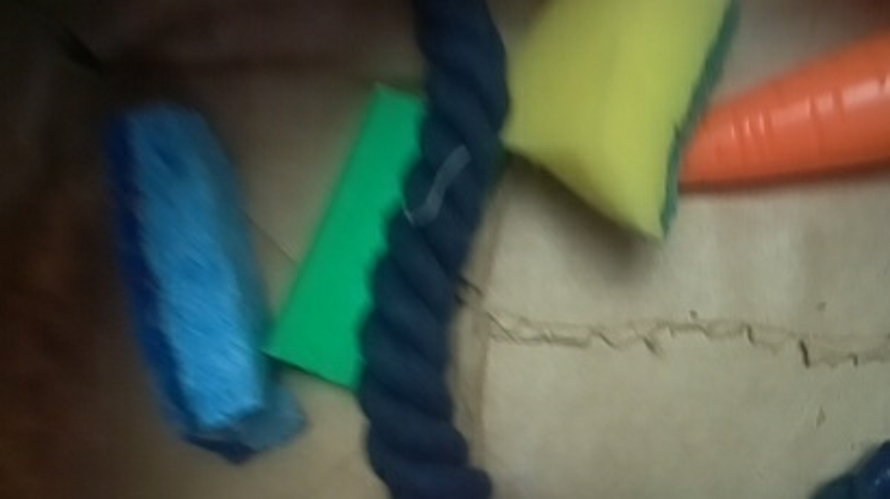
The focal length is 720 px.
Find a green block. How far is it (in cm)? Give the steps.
Location: (331, 298)
Edges: (308, 372), (417, 100)
Size in the image = √((417 − 308)² + (372 − 100)²) = 293 px
True size ≈ 6.1 cm
Depth = focal length × true size ÷ size in the image = 720 × 6.1 ÷ 293 = 15.0 cm
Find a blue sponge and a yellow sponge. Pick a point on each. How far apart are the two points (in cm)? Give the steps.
Blue sponge: pixel (189, 270), depth ≈ 13.8 cm
Yellow sponge: pixel (615, 66), depth ≈ 12.8 cm
Gap across the image ≈ 8.9 cm
Depth gap = 13.8 − 12.8 = 1.0 cm
Straight-line distance = √(gap across the image² + depth gap²) = √(8.9² + 1.0²) = 9.0 cm
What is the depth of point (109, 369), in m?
0.163
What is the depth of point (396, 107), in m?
0.148
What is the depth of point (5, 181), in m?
0.136
